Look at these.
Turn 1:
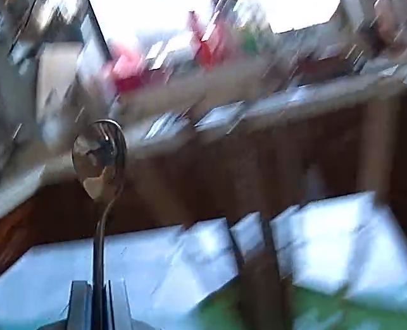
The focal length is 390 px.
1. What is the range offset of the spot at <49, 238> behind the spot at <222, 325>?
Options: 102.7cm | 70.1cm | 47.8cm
70.1cm
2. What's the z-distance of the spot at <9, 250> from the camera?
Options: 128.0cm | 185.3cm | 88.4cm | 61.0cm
88.4cm
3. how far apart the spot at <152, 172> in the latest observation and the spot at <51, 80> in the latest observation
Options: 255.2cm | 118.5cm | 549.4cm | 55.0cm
55.0cm
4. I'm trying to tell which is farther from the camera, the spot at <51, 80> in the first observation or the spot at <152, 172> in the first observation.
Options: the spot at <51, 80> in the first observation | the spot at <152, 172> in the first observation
the spot at <51, 80> in the first observation
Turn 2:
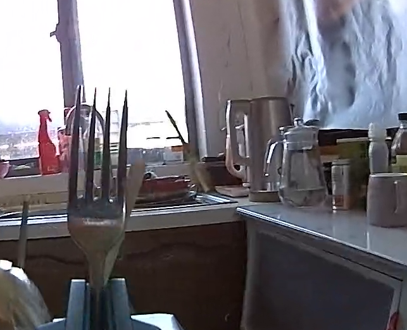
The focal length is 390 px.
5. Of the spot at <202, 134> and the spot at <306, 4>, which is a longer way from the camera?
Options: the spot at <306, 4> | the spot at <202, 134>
the spot at <202, 134>
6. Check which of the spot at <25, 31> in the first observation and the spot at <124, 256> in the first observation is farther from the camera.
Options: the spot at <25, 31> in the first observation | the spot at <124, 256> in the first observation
the spot at <25, 31> in the first observation
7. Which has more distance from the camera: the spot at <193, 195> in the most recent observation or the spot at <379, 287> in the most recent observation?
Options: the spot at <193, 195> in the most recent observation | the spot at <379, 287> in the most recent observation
the spot at <193, 195> in the most recent observation
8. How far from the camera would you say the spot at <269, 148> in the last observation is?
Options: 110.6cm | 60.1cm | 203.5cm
110.6cm
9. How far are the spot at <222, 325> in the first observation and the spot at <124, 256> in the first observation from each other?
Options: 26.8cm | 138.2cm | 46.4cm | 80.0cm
26.8cm
